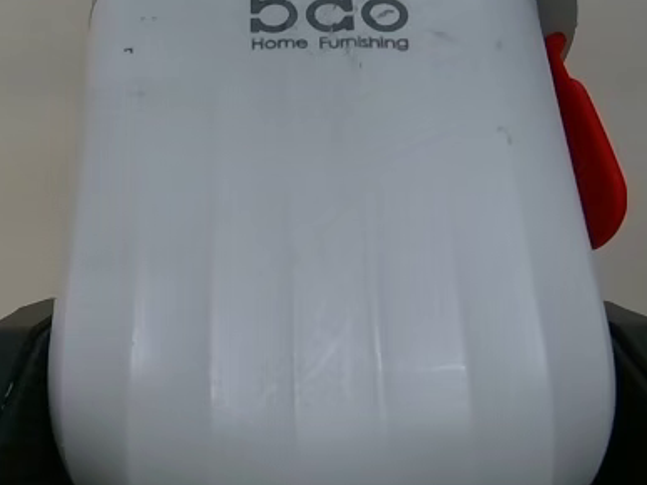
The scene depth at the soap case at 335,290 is 68 mm.
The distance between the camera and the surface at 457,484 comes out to 62 mm.
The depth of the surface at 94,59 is 83 mm.
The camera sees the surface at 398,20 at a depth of 84 mm.
